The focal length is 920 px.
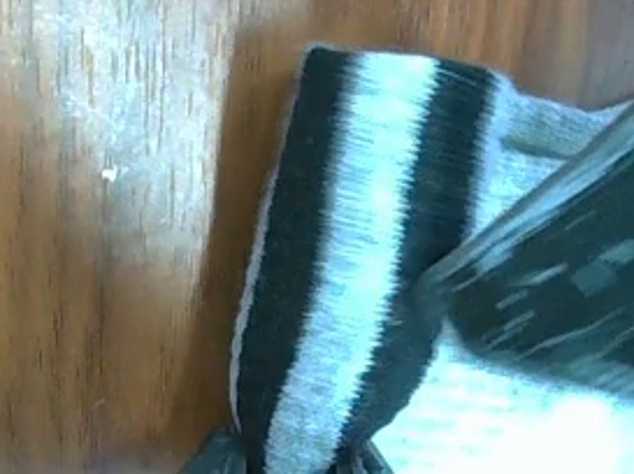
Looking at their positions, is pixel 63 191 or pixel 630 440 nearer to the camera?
pixel 63 191

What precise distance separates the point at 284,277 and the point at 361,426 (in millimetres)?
25

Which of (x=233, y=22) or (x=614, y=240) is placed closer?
(x=614, y=240)

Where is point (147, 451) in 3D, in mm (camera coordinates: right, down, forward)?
(-28, 35, 145)

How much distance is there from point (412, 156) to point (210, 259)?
1.39 inches

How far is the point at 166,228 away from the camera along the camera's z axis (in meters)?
0.138

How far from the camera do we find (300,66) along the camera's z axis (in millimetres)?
141

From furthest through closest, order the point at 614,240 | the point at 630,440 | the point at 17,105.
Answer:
the point at 630,440 → the point at 17,105 → the point at 614,240

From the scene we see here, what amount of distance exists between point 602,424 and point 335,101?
9.1cm

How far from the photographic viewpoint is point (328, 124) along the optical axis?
0.131 meters

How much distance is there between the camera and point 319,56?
0.133 meters

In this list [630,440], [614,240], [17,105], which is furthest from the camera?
[630,440]

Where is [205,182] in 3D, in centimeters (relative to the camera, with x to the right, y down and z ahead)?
(-1.7, -0.8, 13.9)

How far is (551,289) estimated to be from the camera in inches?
4.29

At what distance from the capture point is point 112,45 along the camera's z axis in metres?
0.128

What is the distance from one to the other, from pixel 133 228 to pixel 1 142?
0.022 meters

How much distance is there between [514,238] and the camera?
0.112 meters

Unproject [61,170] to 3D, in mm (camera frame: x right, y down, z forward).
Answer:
(-36, -9, 129)

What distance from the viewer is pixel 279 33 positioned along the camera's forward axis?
139 mm

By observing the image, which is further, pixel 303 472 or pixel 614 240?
pixel 303 472

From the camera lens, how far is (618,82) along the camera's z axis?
168 millimetres

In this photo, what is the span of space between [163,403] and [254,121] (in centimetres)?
4.6

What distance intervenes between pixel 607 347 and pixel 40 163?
7.9cm
